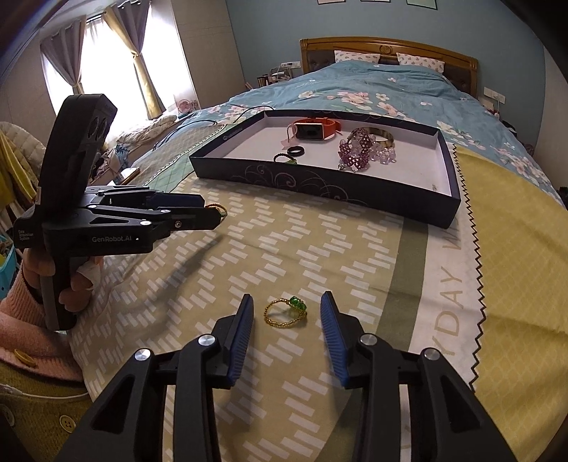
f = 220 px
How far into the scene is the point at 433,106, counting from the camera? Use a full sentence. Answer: The estimated depth of the point at 433,106 from the camera is 70.1 cm.
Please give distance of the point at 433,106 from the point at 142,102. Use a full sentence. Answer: Between the point at 433,106 and the point at 142,102, the distance is 269.4 cm.
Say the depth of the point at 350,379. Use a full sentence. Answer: The range from the camera to the point at 350,379 is 6.3 cm.
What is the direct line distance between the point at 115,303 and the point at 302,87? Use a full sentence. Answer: The direct distance between the point at 115,303 and the point at 302,87 works out to 118.6 cm.
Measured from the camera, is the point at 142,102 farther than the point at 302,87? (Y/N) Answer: Y
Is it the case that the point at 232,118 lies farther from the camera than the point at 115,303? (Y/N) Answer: Y
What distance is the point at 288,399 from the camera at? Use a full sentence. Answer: The camera sees the point at 288,399 at a depth of 9.4 cm.
